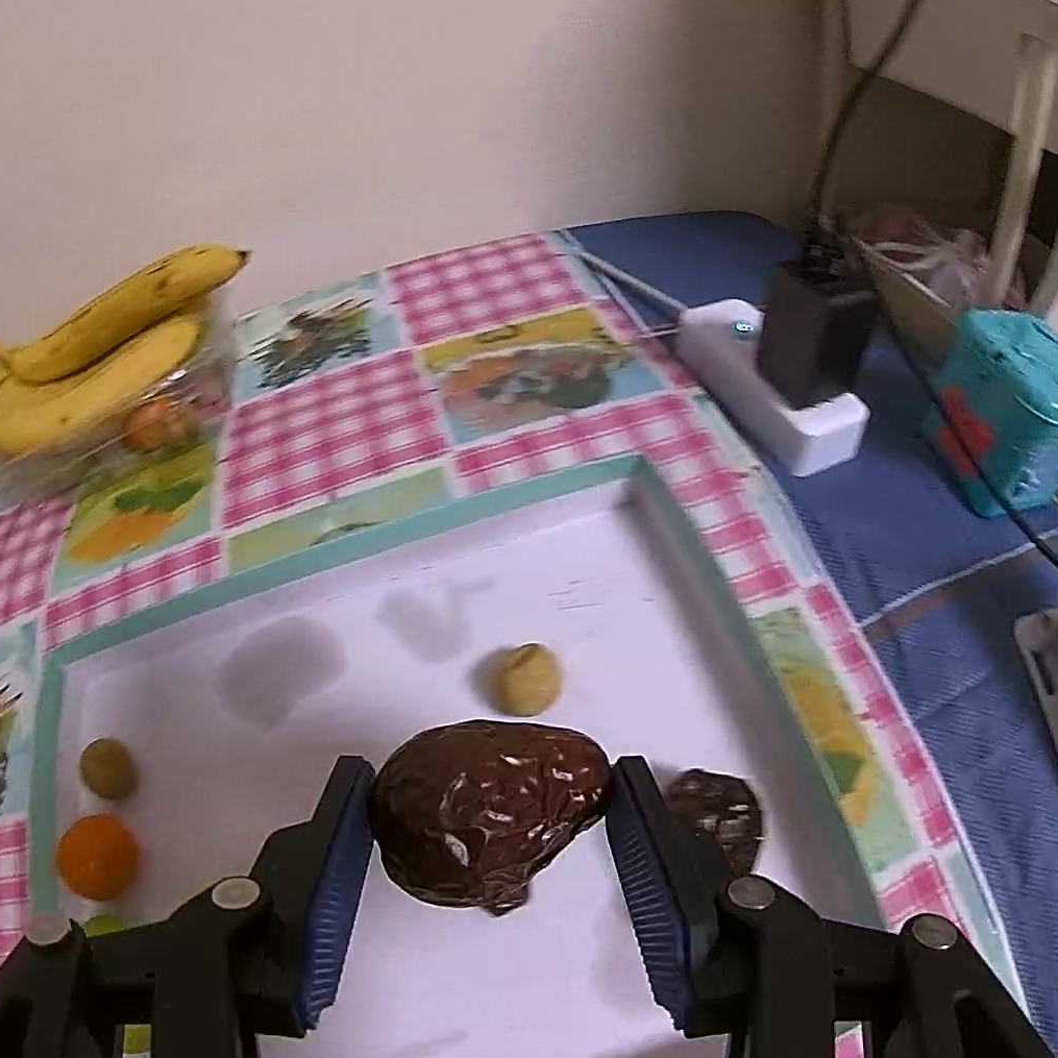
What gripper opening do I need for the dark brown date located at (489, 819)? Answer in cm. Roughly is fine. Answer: 4 cm.
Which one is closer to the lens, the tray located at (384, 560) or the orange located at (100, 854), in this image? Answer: The orange.
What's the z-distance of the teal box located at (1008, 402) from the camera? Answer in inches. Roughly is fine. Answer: 8 in.
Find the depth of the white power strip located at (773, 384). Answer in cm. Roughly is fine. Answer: 27 cm.
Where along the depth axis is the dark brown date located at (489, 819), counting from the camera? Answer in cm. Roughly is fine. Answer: 10 cm.
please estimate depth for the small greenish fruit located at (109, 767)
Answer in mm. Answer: 224 mm.
